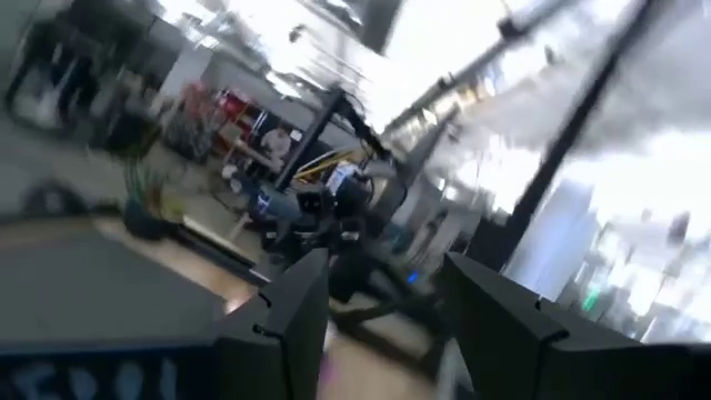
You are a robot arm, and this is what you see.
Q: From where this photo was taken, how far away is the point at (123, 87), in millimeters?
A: 3284 millimeters
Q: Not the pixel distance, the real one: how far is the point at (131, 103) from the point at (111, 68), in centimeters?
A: 36.7 centimeters
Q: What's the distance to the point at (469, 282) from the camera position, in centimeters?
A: 8.8 centimeters
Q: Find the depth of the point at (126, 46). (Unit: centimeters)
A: 324.9 centimeters
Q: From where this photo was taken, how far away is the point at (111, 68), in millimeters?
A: 3274 millimeters
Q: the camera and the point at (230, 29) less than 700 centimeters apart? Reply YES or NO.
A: YES
